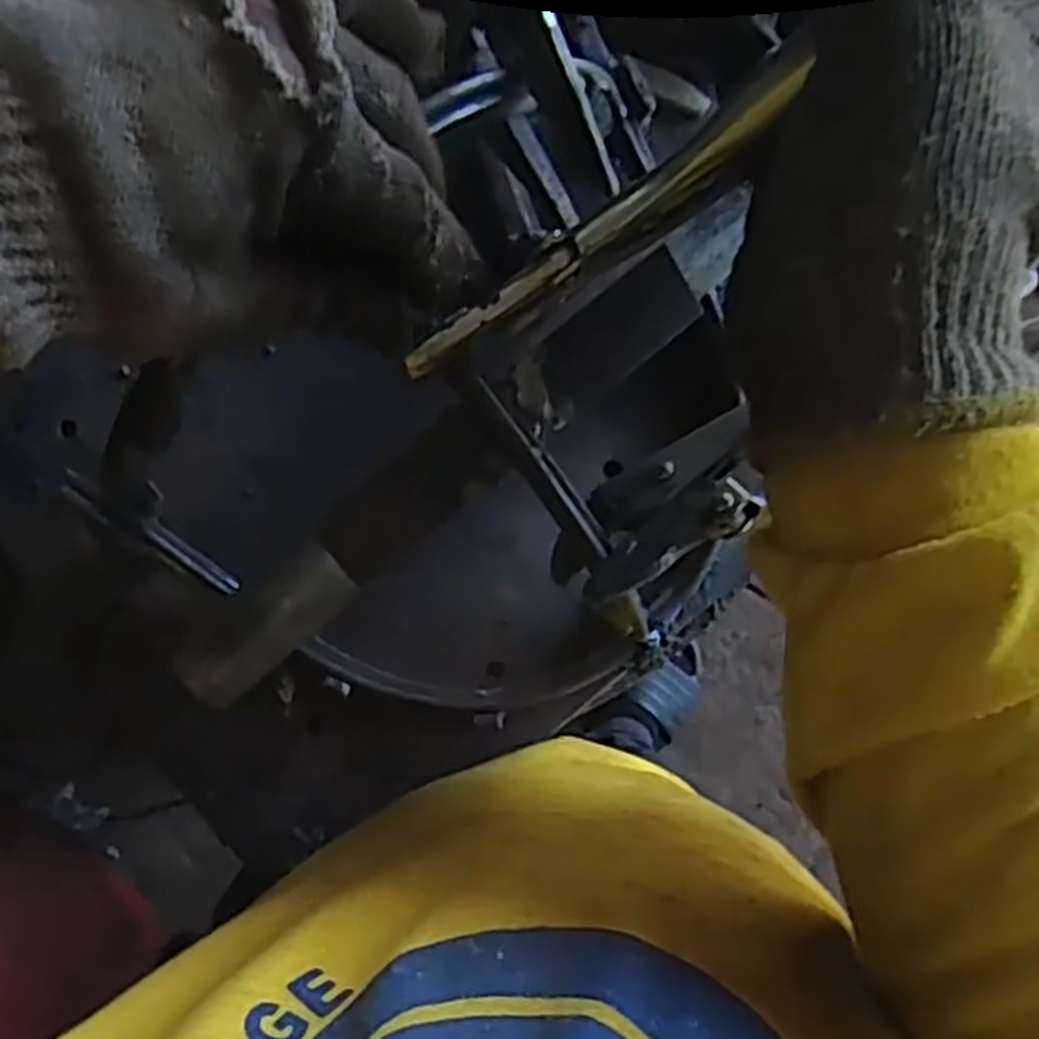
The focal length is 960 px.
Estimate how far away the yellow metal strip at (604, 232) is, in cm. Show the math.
Edges: (412, 379), (812, 50)
True size ≈ 13.5 cm
Size in pixels = √((812 − 412)² + (379 − 50)²) = 518 px
Depth = focal length × true size / size in pixels = 960 × 13.5 / 518 = 25.0 cm
